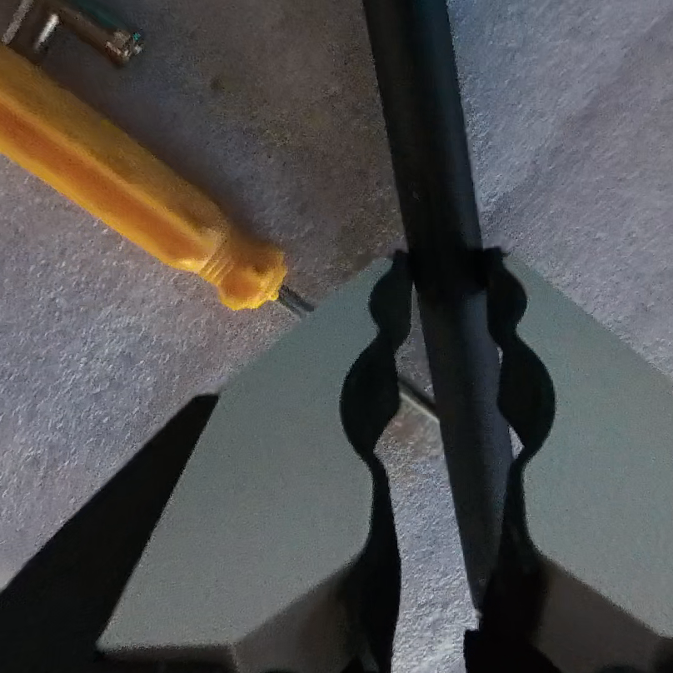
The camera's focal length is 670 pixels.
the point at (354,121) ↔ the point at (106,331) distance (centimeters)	7
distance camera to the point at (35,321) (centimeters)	17
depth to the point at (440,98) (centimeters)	13
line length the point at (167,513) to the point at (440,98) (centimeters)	9
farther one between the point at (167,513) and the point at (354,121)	point at (354,121)
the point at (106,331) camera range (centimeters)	17
